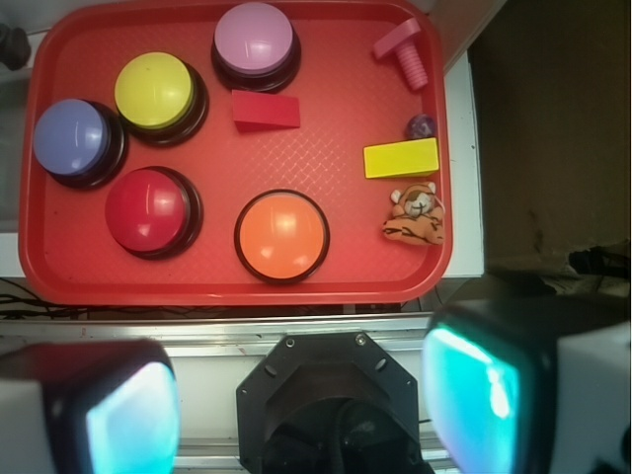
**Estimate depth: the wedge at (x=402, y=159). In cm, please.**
29.8

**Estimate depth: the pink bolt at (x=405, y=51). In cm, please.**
30.2

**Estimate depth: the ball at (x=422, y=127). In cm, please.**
29.4

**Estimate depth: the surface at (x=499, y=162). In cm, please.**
33.1

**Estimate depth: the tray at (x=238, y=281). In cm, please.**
30.4

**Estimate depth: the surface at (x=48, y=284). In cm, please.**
28.7

